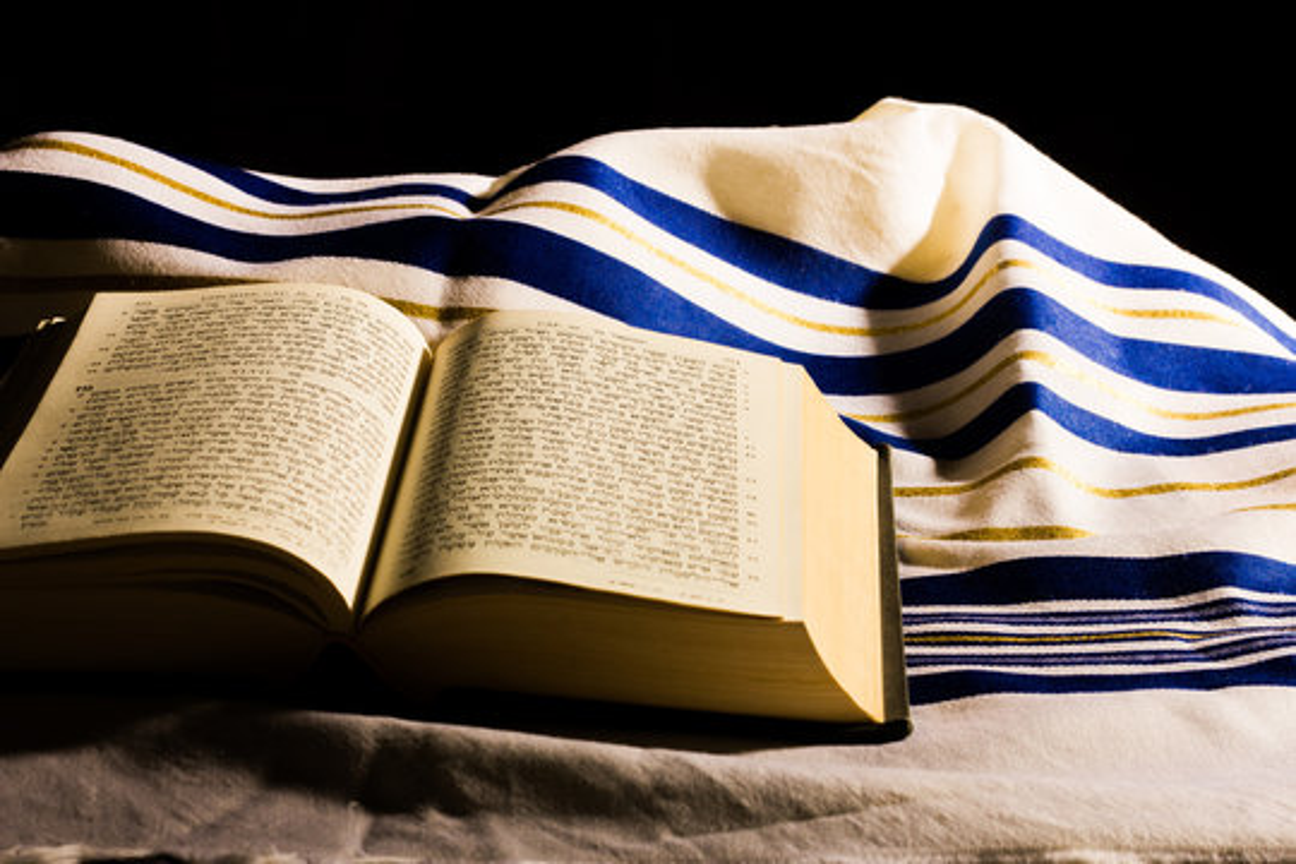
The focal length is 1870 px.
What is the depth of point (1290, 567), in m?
0.652
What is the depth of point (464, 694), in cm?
58.4
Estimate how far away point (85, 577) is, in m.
0.556
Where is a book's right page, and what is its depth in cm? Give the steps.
Pixel: (601, 466)
Edges: (414, 447), (798, 486)
Size in the image = √((798 − 414)² + (486 − 447)²) = 386 px
Real size ≈ 12.0 cm
Distance from the camera = focal length × real size ÷ size in the image = 1870 × 12.0 ÷ 386 = 58.1 cm
